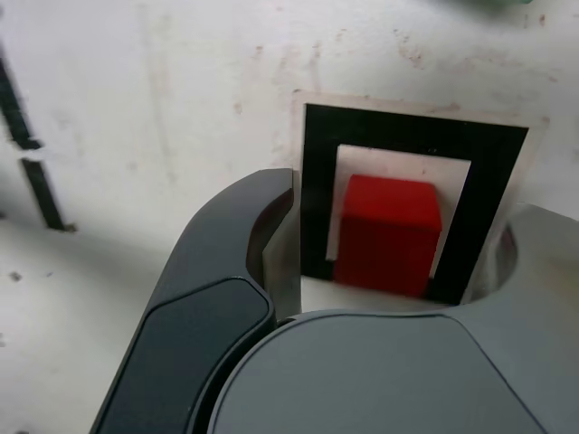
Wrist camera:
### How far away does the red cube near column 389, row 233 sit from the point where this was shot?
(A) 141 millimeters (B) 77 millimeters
A

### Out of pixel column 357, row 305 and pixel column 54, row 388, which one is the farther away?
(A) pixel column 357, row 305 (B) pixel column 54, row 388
B

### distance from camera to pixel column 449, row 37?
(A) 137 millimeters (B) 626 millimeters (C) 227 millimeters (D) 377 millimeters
A

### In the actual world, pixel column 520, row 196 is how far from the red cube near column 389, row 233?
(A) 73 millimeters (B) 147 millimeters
A

